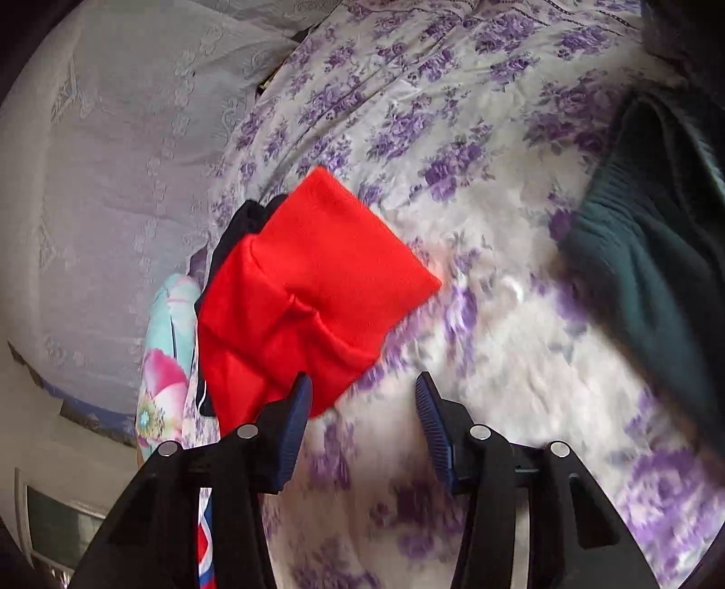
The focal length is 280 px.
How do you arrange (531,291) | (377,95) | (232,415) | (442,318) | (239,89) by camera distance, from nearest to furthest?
(531,291)
(442,318)
(232,415)
(377,95)
(239,89)

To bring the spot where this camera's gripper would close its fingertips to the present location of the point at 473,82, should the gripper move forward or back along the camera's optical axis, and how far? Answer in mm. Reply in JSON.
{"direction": "forward", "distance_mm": 20}

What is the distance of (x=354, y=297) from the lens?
0.12 meters

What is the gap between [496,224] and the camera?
0.11 m

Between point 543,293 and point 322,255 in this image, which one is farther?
point 322,255

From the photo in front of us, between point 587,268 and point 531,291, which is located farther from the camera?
point 531,291

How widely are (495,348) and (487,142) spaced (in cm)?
11.4

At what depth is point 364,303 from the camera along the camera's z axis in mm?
123

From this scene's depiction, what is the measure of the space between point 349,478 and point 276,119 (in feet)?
1.42

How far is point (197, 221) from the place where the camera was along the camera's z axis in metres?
0.53

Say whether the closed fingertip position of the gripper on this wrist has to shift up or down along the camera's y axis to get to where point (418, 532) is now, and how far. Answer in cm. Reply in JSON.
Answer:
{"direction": "down", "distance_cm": 5.3}

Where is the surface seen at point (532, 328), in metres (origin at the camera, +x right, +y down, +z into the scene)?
(0.058, 0.007, 0.084)

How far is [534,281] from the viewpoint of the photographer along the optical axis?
8.8 cm

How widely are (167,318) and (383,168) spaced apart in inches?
22.70

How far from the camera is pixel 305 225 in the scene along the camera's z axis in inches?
4.63

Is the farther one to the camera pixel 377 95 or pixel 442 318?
pixel 377 95

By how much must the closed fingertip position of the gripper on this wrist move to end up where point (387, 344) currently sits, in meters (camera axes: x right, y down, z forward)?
(0.010, -0.020, 0.003)

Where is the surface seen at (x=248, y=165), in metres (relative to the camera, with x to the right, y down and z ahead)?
(-0.182, -0.225, 0.367)

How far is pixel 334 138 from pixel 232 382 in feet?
0.85

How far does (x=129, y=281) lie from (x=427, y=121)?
0.80 meters

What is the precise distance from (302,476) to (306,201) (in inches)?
6.08

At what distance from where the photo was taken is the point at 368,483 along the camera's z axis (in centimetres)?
11.2

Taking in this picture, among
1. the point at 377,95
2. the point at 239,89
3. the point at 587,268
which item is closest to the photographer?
the point at 587,268

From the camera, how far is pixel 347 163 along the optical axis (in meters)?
0.23

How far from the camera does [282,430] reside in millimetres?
80

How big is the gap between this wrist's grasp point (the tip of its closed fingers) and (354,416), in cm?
1.8

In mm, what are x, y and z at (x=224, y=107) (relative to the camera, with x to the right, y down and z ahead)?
(-241, -348, 341)
